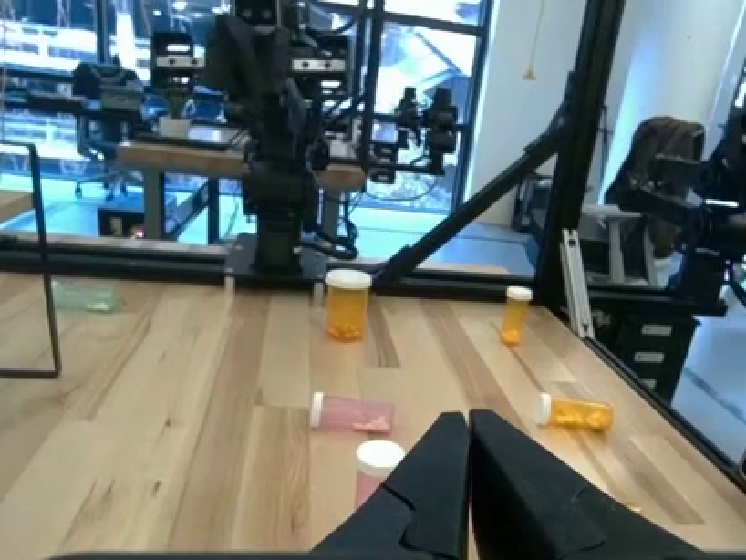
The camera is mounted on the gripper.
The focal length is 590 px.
- fingertips to the white cap at pixel x=378, y=453: 1.1 inches to the left / 4.6 inches down / 7.3 inches forward
